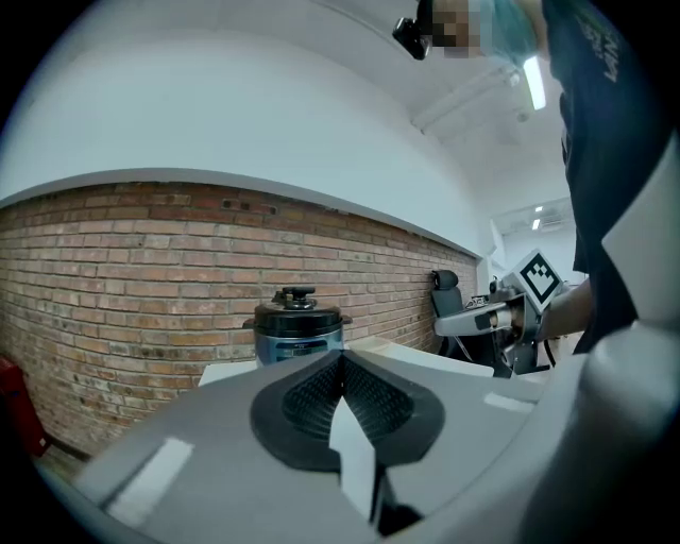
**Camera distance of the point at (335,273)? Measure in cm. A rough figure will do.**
77

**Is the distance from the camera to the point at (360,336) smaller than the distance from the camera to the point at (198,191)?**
No

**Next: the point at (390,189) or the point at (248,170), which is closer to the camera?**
point at (248,170)

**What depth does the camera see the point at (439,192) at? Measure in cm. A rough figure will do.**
126

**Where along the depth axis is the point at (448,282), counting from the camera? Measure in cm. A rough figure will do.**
114

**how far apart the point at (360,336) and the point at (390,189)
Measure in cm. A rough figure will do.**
84

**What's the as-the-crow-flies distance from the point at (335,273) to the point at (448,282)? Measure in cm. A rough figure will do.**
98

